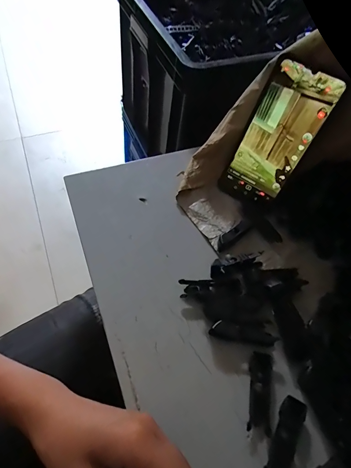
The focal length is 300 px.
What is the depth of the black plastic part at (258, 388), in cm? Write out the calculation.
Edges: (260, 351), (258, 427)
Actual size parallel to the image plane ~ 7.1 cm
Size in pixels = sqrt((260 - 258)**2 + (427 - 351)**2) = 76 px
Distance = focal length * actual size / size in pixels = 300 * 7.1 / 76 = 28.0 cm
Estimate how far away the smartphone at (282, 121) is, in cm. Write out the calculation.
Edges: (316, 72), (240, 198)
Actual size parallel to the image plane ~ 17.3 cm
Size in pixels = sqrt((316 - 240)**2 + (198 - 72)**2) = 147 px
Distance = focal length * actual size / size in pixels = 300 * 17.3 / 147 = 35.3 cm
